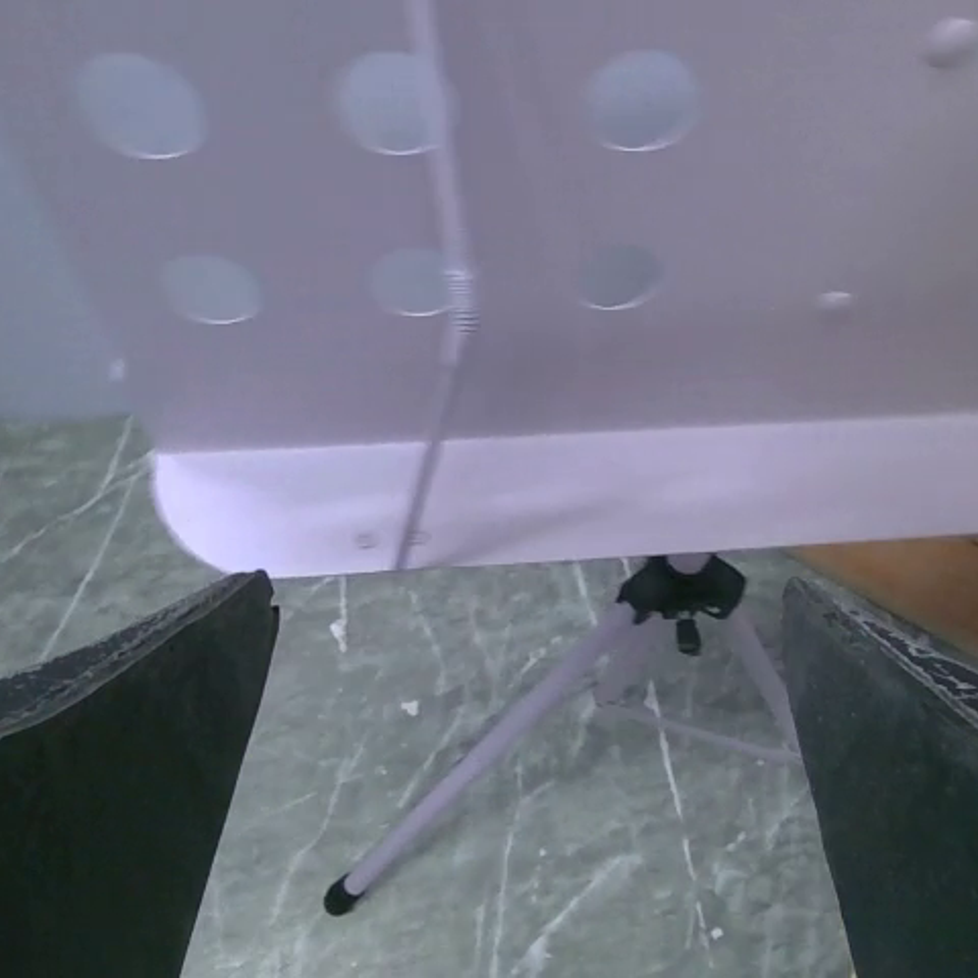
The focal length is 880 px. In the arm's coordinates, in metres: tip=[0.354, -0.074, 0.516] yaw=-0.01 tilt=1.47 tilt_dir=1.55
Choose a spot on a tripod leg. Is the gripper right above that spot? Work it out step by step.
Tripod leg: at (565, 681)
Where the gripper would land: (433, 938)
Offset right in the picture ≈ 0.052 m
Offset up in the picture ≈ 0.101 m
Picture right, in the arm's axes = (cos(yaw), sin(yaw)) = (cos(-0.01), sin(-0.01)) = (1.000, -0.010)
Picture up, in the arm's axes = (-sin(yaw), cos(yaw)) = (0.010, 1.000)
Move = offset right * picture right + offset up * picture up = 0.052 * (1.000, -0.010) + 0.101 * (0.010, 1.000) = (0.053, 0.100) m
Target = tip + move = (0.354, -0.074) + (0.053, 0.100) = (0.407, 0.026) m
Distance to move = sqrt(0.053^2 + 0.100^2) = 0.113 m
Lined up (within 0.02 m)? 0.113 >= 0.02, so no
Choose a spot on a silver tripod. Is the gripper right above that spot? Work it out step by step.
Silver tripod: at (679, 589)
Where the gripper would land: (433, 938)
Offset right in the picture ≈ 0.097 m
Offset up in the picture ≈ 0.126 m
Picture right, in the arm's axes = (cos(yaw), sin(yaw)) = (cos(-0.01), sin(-0.01)) = (1.000, -0.010)
Picture up, in the arm's axes = (-sin(yaw), cos(yaw)) = (0.010, 1.000)
Move = offset right * picture right + offset up * picture up = 0.097 * (1.000, -0.010) + 0.126 * (0.010, 1.000) = (0.098, 0.125) m
Target = tip + move = (0.354, -0.074) + (0.098, 0.125) = (0.452, 0.051) m
Distance to move = sqrt(0.098^2 + 0.125^2) = 0.159 m
Lined up (within 0.02 m)? 0.159 >= 0.02, so no
